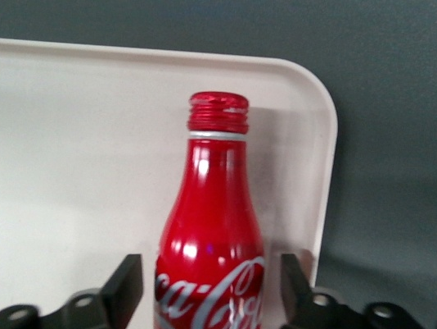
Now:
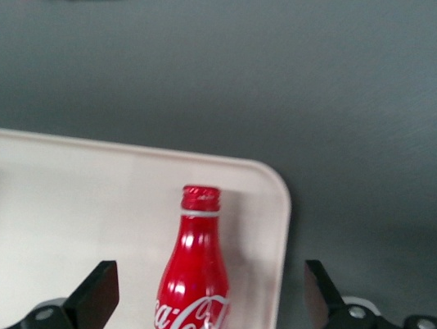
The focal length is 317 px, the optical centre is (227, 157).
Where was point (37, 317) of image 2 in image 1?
on the gripper
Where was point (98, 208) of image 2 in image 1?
[71, 141]
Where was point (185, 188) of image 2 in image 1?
[194, 96]
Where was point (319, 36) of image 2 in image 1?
out of view
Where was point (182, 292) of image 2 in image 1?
[192, 256]
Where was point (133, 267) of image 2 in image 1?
[124, 221]
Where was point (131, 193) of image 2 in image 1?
[115, 117]
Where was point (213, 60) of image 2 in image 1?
out of view
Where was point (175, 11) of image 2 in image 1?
out of view
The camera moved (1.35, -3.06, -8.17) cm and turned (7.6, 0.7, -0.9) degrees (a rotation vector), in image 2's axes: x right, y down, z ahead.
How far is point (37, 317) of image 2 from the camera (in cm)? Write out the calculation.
Same point in image 1: it moves with the camera, so can't triangulate
Depth: about 9.4 cm
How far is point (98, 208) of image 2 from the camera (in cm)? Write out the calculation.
Same point in image 1: (71, 141)
Lens distortion: small
With the camera's turn undone = (71, 141) rotated by (-7.6, -0.7, 0.9) degrees = (66, 181)
Parallax in x = 66 - 98 = -32 px
Pixels from centre = 66 - 227 = -161 px
Depth = (focal length * move right - pixels from centre * move ahead) / parallax = (317 * 1.35 - (-161) * (-8.17)) / (-32) = (427.95 - 1315.37) / (-32) = -887.42 / (-32) = 27.7 cm
